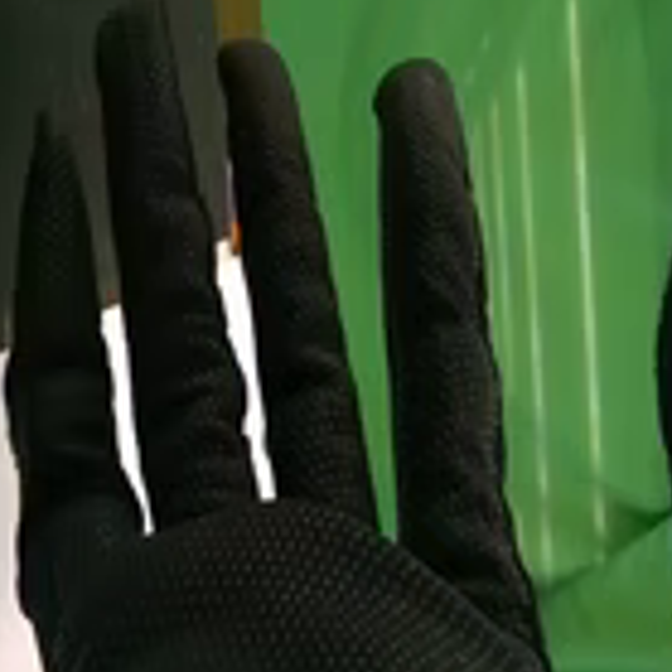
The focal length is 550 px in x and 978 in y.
Are the camera and pixel x=582, y=519 more than 2.9 m apart? No.
From where this photo was taken, how far away is pixel x=234, y=16? Give it in meters. Roughly is fine. Leave out the unit. 0.4
What's the camera depth reading for pixel x=572, y=89? Give it in meters. Roughly is fine. Leave out the unit. 1.2
How far away from the viewer does pixel x=664, y=514 sit? Give it in meters. Roughly is fine. Leave out the unit. 1.2
